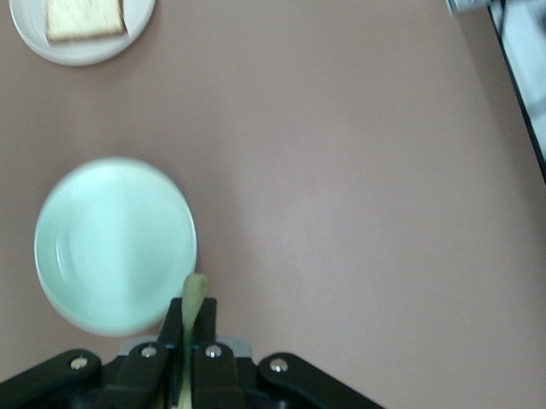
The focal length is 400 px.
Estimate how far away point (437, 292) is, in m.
0.45
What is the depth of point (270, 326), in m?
0.46
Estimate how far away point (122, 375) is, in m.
0.11
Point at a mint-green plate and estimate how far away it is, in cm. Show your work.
Location: (114, 241)
Endpoints: (115, 158), (115, 334)
Apparent size = 334 − 158 = 176 px
Real size ≈ 20.7 cm
Distance from the camera = focal length × real size ÷ apparent size = 400 × 20.7 ÷ 176 = 47.0 cm
